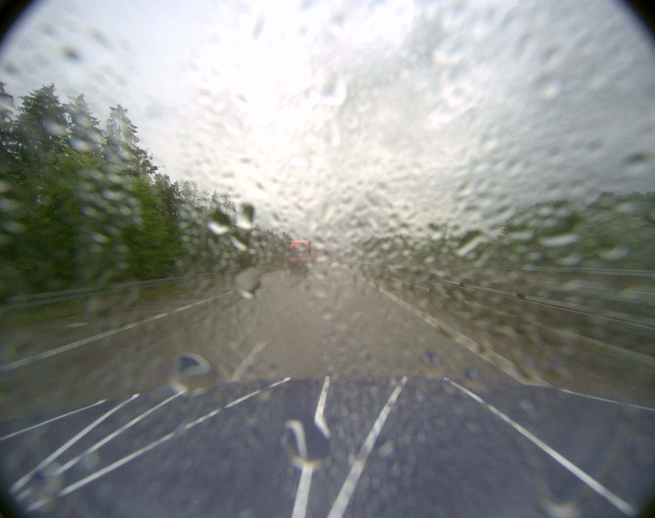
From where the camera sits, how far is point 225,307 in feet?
27.6

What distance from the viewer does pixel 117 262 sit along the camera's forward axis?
11790mm

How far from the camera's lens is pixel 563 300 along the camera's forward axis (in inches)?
358

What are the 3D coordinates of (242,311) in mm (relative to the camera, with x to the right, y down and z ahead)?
(-2780, 1620, 7452)

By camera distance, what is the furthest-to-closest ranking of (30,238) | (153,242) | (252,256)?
(252,256), (153,242), (30,238)

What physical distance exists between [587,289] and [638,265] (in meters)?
7.35

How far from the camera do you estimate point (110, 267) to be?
11576 millimetres

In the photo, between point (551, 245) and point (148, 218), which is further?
point (551, 245)

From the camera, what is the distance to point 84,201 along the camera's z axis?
10155 mm

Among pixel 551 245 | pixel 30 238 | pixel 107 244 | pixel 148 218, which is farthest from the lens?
pixel 551 245

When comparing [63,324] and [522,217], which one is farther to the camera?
[522,217]

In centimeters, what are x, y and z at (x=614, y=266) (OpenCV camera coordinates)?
(2003, 34, 1611)

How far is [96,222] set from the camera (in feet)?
35.0

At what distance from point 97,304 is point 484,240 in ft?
121

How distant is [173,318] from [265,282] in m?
9.77

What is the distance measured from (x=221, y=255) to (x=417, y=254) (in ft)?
133

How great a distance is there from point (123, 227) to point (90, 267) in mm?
3434

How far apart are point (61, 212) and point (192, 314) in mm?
7340

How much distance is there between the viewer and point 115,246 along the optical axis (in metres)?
12.2

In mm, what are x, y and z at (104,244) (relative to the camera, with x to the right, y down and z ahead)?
(-10071, -746, 10354)

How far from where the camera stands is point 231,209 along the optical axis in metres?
70.4

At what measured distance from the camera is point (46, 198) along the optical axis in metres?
9.27

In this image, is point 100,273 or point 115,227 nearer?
point 115,227
